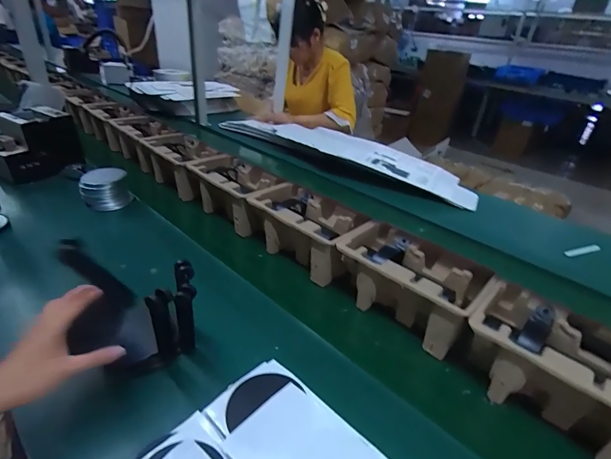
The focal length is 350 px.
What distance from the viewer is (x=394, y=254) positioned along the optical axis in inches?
23.56

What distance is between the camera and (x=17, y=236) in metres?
0.72

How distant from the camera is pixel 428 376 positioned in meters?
0.52

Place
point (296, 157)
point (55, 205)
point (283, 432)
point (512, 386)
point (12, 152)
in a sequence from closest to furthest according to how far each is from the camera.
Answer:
point (283, 432)
point (512, 386)
point (55, 205)
point (12, 152)
point (296, 157)

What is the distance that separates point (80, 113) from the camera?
116.8 cm

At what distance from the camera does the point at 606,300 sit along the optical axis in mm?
802

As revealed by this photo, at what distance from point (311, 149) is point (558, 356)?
3.082 ft

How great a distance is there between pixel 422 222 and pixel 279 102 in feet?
2.97

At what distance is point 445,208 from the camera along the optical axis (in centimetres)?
101.4

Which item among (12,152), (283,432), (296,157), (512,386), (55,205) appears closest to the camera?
(283,432)

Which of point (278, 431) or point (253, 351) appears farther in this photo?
point (253, 351)

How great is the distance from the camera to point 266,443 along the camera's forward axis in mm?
367

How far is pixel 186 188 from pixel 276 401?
24.35 inches

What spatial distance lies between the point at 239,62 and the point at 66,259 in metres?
2.55

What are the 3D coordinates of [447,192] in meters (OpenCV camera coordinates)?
(0.427, -0.111, 1.058)

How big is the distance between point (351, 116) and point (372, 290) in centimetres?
105.0

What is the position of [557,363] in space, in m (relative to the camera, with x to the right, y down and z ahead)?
(0.293, 0.156, 0.408)

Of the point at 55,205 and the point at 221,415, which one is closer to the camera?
the point at 221,415

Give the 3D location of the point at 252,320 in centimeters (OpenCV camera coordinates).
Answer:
(-8.1, 14.1, 54.4)

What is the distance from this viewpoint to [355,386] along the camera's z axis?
0.49m

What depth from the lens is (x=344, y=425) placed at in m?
0.39

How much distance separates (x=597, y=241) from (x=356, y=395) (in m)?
0.81

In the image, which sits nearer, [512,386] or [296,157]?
[512,386]
